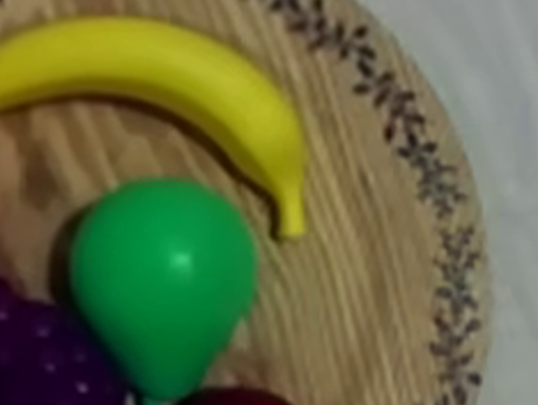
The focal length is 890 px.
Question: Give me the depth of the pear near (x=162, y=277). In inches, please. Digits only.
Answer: 12.4

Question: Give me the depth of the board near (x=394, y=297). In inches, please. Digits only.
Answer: 15.6

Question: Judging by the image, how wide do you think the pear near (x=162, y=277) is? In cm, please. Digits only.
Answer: 6.7

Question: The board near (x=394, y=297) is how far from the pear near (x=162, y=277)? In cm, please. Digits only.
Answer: 12.4

